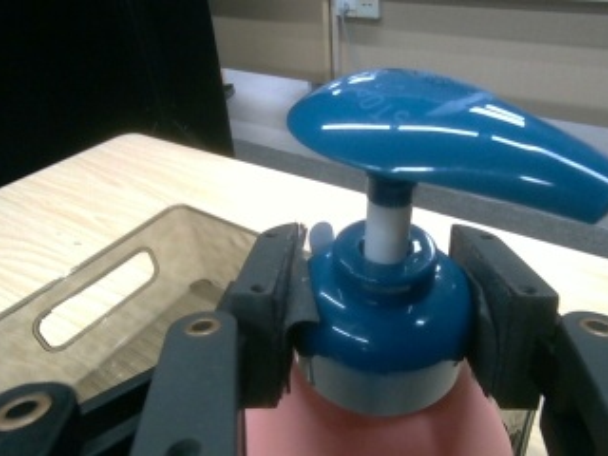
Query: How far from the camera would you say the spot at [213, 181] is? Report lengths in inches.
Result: 19.6 inches
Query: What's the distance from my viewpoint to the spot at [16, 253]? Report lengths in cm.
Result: 41.3 centimeters
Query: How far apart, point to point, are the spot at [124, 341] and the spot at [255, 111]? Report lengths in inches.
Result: 90.8 inches
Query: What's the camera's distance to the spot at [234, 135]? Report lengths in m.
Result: 2.253 meters
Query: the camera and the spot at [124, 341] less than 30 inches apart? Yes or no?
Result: Yes
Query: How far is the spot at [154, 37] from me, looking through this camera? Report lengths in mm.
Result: 1341 millimeters
